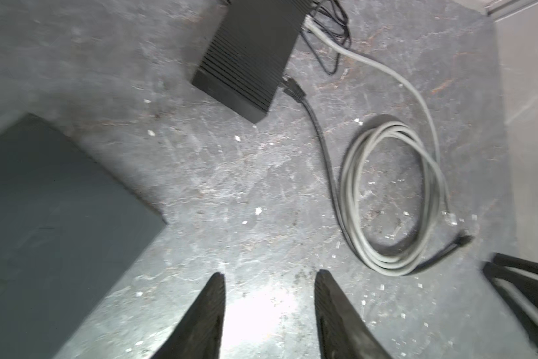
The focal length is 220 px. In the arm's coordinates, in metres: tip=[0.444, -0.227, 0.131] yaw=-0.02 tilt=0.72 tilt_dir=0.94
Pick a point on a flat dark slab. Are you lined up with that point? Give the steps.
Flat dark slab: pixel (40, 230)
Spot straight below the gripper: (208, 235)
Error right in the image ≈ -0.102 m
Error up in the image ≈ 0.017 m
Image right, in the arm's axes = (cos(yaw), sin(yaw)) = (cos(-0.02), sin(-0.02)) = (1.000, -0.020)
Image up, in the arm's axes = (-sin(yaw), cos(yaw)) = (0.020, 1.000)
Move = error right × image right + error up × image up = -0.102 × (1.000, -0.020) + 0.017 × (0.020, 1.000) = (-0.102, 0.019) m
Target = tip + move = (0.444, -0.227) + (-0.102, 0.019) = (0.342, -0.208) m
Distance to move = √((-0.102)² + 0.019²) = 0.104 m
Lined up (within 0.02 m)? 0.104 ≥ 0.02, so no
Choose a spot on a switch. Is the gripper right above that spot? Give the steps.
Switch: pixel (252, 44)
Spot straight below the gripper: (208, 235)
Error right in the image ≈ 0.026 m
Error up in the image ≈ 0.154 m
Image right, in the arm's axes = (cos(yaw), sin(yaw)) = (cos(-0.02), sin(-0.02)) = (1.000, -0.020)
Image up, in the arm's axes = (-sin(yaw), cos(yaw)) = (0.020, 1.000)
Move = error right × image right + error up × image up = 0.026 × (1.000, -0.020) + 0.154 × (0.020, 1.000) = (0.029, 0.153) m
Target = tip + move = (0.444, -0.227) + (0.029, 0.153) = (0.473, -0.074) m
Distance to move = √(0.029² + 0.153²) = 0.156 m
Lined up (within 0.02 m)? 0.156 ≥ 0.02, so no
